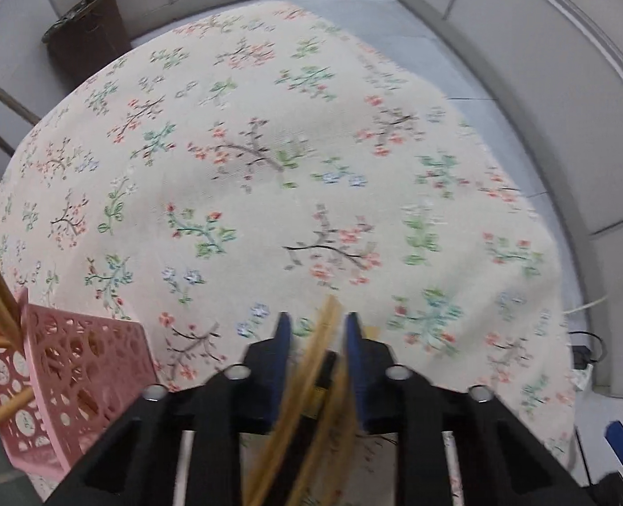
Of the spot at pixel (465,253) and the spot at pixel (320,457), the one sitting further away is the spot at pixel (465,253).
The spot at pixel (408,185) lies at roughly 18cm from the camera.
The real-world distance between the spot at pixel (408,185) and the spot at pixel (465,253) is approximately 6cm.
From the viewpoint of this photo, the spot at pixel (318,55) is 20cm away.
